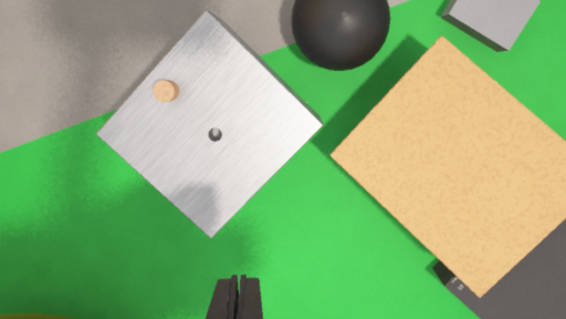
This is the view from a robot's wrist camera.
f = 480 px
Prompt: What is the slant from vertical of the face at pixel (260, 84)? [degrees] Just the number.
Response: 90

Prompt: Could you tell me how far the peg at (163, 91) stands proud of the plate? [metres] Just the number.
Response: 0.008

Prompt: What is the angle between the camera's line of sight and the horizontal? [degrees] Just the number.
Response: 80

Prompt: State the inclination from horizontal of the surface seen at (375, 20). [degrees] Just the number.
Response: 38

